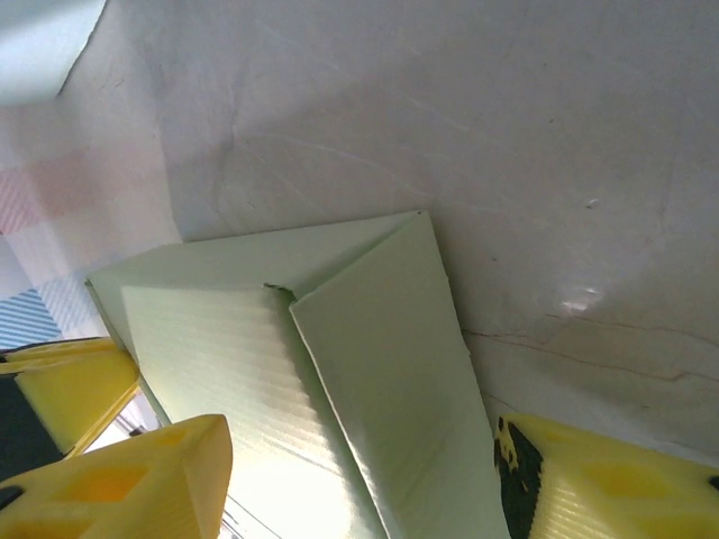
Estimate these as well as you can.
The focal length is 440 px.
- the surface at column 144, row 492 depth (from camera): 6 cm
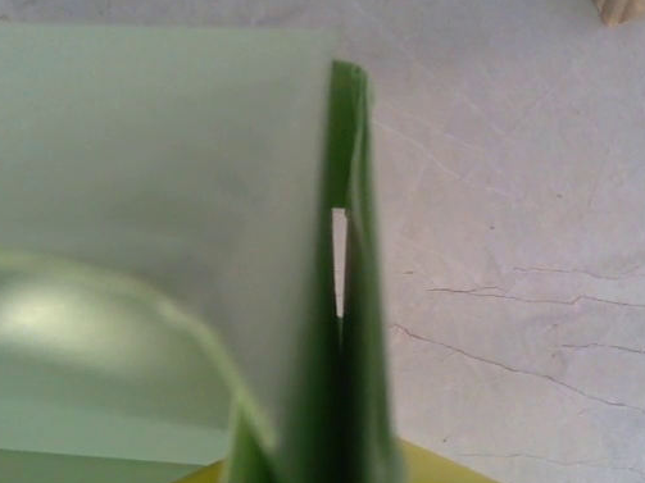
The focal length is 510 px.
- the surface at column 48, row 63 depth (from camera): 13 cm
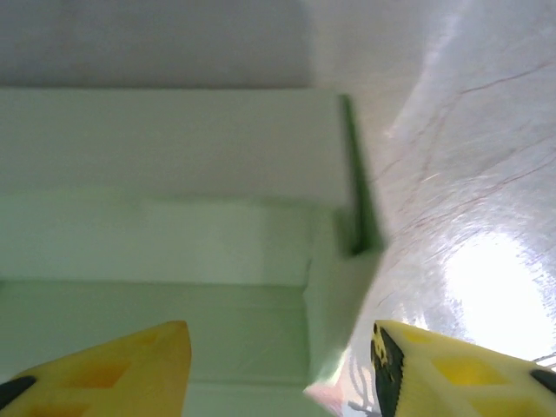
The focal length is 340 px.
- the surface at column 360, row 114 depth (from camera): 8 cm
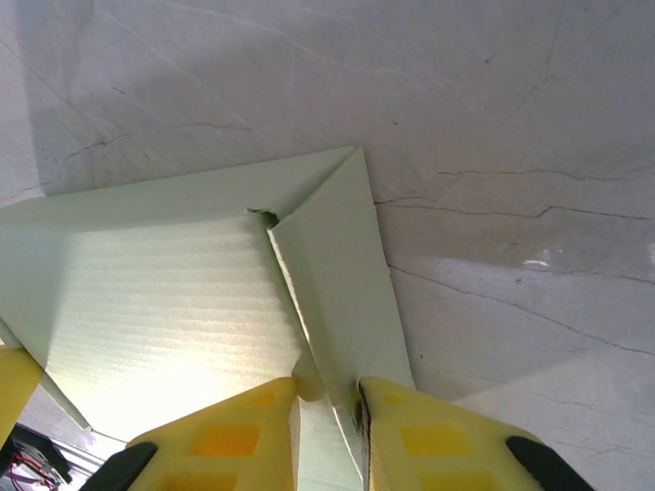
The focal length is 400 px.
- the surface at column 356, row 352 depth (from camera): 10 cm
